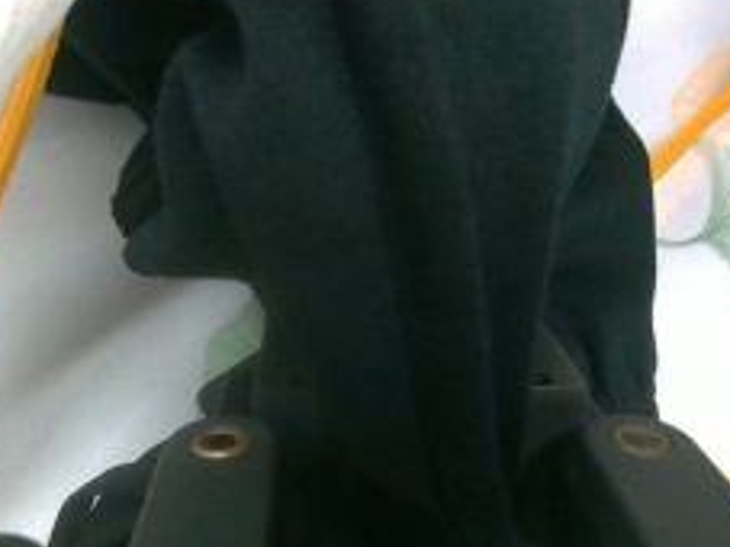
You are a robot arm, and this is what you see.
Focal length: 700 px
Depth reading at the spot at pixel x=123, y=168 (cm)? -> about 13.9 cm
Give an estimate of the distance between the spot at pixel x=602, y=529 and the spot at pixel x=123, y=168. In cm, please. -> about 11.2 cm
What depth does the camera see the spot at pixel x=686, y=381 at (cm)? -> about 19.4 cm
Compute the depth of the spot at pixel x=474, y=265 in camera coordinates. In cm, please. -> about 6.9 cm
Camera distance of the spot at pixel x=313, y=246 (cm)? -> about 7.0 cm
